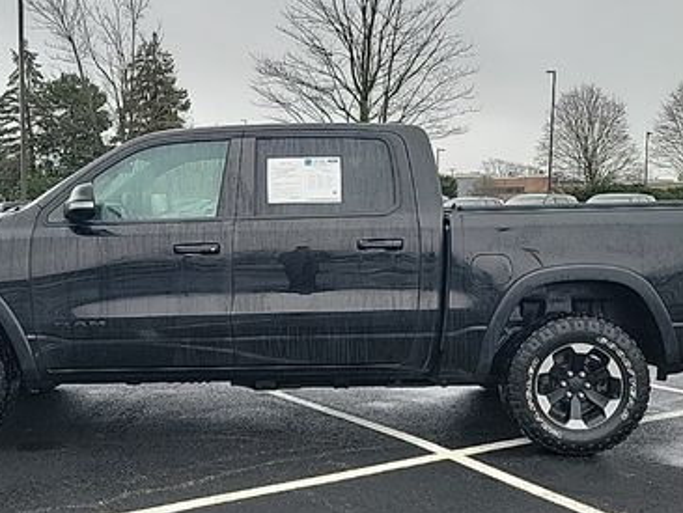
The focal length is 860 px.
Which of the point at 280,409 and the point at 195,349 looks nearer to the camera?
the point at 195,349

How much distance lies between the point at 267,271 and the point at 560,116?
5959cm

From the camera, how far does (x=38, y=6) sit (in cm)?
2124

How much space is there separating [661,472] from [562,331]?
949 mm

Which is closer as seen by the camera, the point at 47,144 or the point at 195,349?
the point at 195,349

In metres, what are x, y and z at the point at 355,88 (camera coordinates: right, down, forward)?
(0.34, -4.13, 21.29)

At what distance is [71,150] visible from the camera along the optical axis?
45517mm

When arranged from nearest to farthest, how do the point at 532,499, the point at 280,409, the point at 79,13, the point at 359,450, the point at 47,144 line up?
1. the point at 532,499
2. the point at 359,450
3. the point at 280,409
4. the point at 79,13
5. the point at 47,144

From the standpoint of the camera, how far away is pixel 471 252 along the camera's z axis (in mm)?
4985

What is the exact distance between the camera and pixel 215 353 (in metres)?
4.95

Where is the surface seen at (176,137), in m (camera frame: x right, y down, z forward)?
(-0.98, -0.71, 5.10)

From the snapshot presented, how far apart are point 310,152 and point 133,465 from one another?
6.86 ft

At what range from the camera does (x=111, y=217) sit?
16.3ft

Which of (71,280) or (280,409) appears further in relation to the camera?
(280,409)

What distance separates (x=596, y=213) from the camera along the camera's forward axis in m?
5.10

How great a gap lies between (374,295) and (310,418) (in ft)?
4.49

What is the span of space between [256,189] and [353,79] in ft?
55.1

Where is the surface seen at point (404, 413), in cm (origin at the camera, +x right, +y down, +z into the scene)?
(44, 112, 610)

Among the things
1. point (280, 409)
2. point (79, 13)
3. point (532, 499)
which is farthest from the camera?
point (79, 13)

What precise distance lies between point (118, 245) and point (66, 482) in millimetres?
1342

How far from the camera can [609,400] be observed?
5059 mm

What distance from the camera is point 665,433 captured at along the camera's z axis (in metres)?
5.67

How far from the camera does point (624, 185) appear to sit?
5343 centimetres
